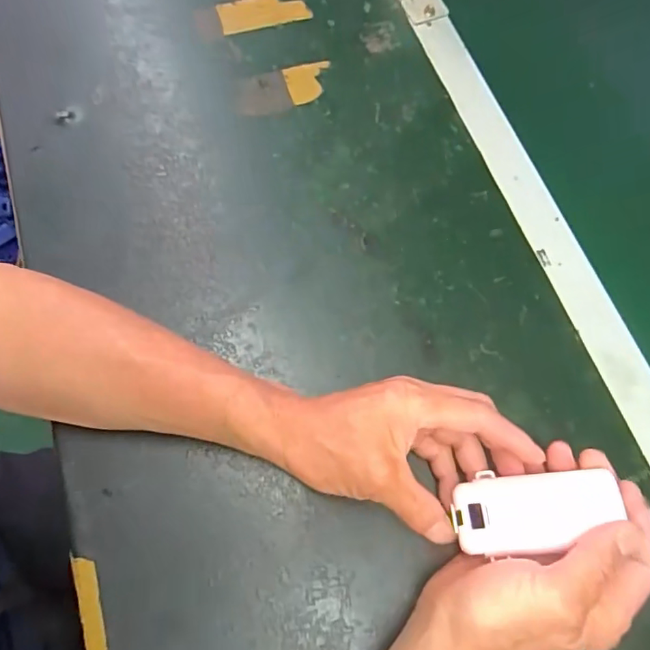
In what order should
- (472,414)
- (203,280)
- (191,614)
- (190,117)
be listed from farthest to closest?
(190,117) > (203,280) > (191,614) > (472,414)

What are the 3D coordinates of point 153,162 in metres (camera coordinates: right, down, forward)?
(-0.148, -0.141, 0.440)

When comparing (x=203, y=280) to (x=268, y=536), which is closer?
(x=268, y=536)

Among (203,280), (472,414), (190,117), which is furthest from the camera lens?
(190,117)

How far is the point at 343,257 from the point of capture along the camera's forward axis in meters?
0.419

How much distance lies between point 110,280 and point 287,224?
147 millimetres

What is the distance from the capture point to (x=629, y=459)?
360 mm

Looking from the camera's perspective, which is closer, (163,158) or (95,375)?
(95,375)

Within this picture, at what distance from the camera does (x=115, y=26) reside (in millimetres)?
493

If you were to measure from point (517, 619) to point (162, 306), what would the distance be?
1.008 feet

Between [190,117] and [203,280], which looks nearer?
[203,280]

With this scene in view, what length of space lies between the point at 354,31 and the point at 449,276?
0.906 feet

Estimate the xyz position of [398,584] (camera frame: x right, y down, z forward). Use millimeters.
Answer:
(48, 169, 333)

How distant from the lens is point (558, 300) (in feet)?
1.351

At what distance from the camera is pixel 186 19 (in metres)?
0.499

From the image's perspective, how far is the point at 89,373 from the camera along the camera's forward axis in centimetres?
31.3

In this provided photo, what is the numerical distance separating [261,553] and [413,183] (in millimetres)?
317

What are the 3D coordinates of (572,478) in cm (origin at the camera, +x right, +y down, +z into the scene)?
(14.6, 9.1, 30.1)

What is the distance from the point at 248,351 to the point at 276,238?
0.101 m

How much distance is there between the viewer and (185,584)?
0.329 metres

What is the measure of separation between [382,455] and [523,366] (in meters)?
0.157

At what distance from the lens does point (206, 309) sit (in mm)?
398

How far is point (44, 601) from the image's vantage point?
1.287 feet
